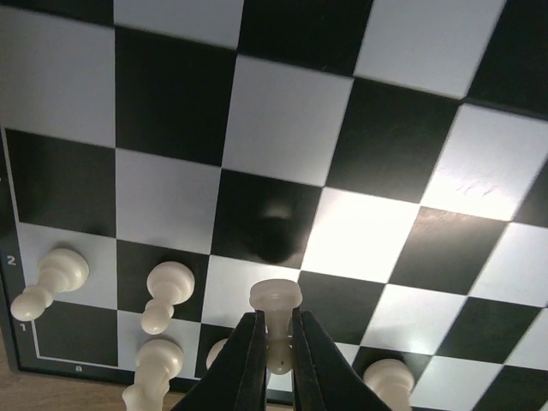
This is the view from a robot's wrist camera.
From the surface at 162,303 to the surface at 145,247 it is 2.1 centimetres.
The camera sees the surface at 200,368 at a depth of 13.8 centimetres.
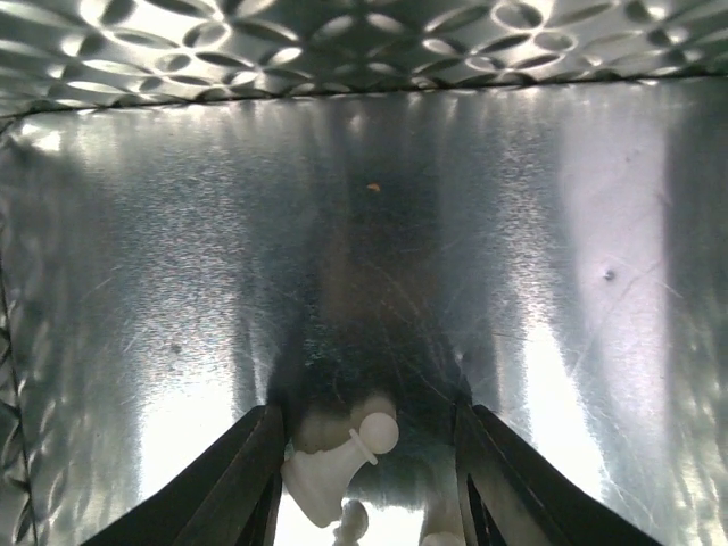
From the surface at 532,129 to the surface at 316,109 it is 4.5 centimetres.
The camera sees the surface at 348,224 at a depth of 9.3 centimetres.
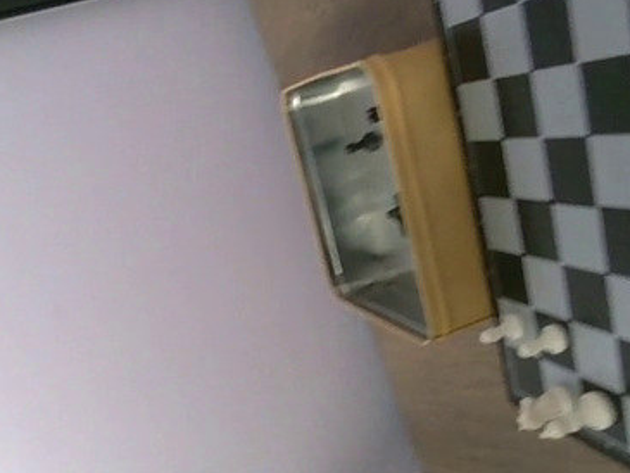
From the surface at 228,444 to the surface at 532,309 it is 42.0 centimetres.
The camera sees the surface at 289,413 at a depth of 72.2 centimetres.
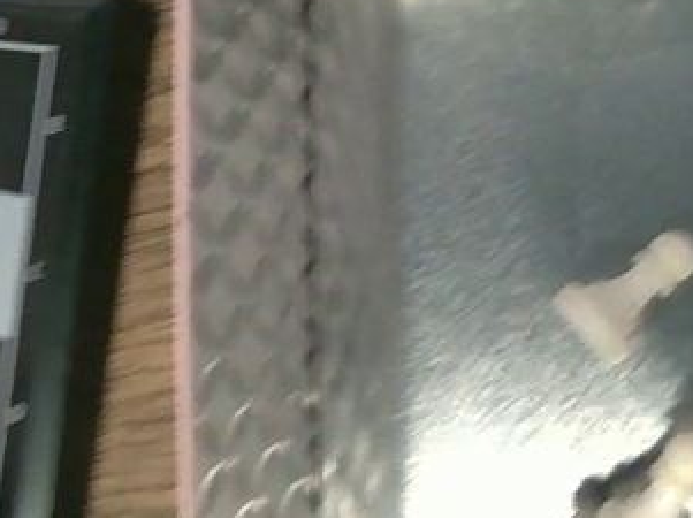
From the surface at 535,498 to the surface at 450,463 it is 1.7 centimetres.
The camera sees the surface at 627,215 at a depth of 15.6 centimetres.
